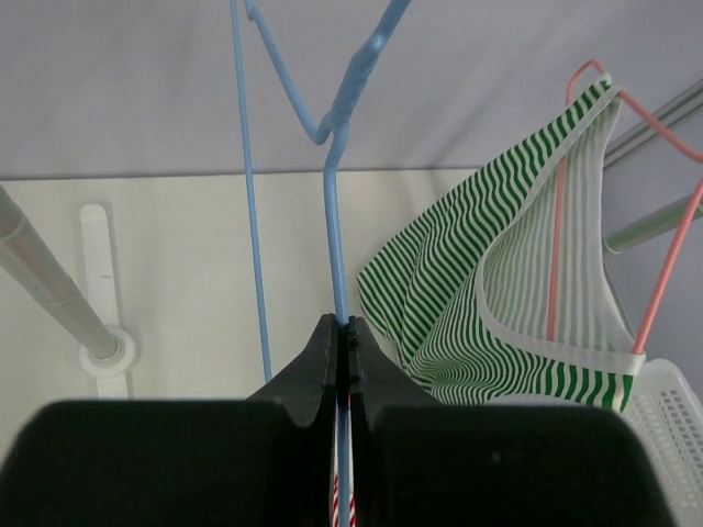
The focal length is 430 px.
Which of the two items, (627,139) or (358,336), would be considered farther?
(627,139)

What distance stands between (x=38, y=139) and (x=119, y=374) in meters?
0.27

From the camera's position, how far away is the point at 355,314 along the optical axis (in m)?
0.60

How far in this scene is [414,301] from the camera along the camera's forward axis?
52.1cm

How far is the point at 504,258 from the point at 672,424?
475 mm

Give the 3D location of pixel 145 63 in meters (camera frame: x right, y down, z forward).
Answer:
(-0.196, -0.193, 0.400)

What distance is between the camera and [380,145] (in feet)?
2.08

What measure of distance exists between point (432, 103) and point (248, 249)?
1.026 feet

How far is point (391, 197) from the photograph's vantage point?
2.266 feet

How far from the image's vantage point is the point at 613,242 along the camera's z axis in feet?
1.41

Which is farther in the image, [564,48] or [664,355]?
[664,355]

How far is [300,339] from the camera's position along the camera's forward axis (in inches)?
22.20

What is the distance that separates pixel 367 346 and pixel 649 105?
0.81m

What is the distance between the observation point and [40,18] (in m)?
0.34

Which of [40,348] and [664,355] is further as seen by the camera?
[664,355]

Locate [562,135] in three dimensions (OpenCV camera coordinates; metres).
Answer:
(0.186, -0.117, 0.376)

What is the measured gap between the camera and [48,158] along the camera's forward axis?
498 mm
